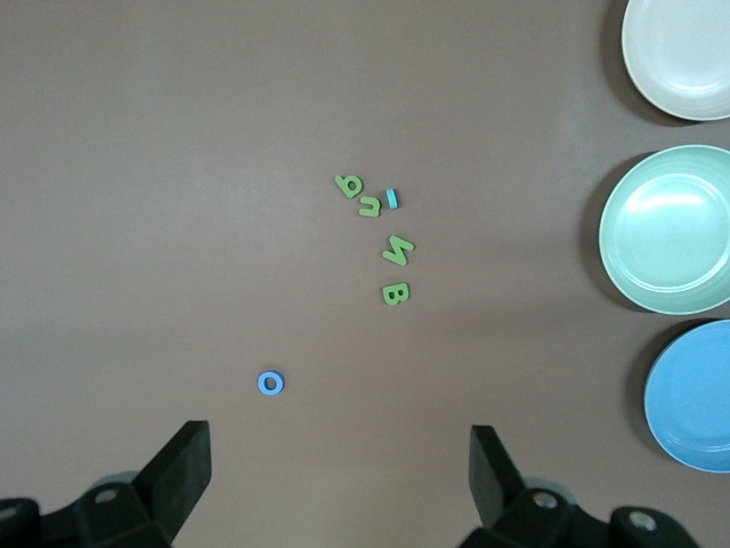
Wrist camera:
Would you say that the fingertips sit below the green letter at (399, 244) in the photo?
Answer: yes
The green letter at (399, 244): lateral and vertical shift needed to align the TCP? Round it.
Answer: 5 cm right, then 7 cm up
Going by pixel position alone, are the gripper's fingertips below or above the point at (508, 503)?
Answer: above
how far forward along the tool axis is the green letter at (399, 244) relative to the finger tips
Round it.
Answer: 39 cm
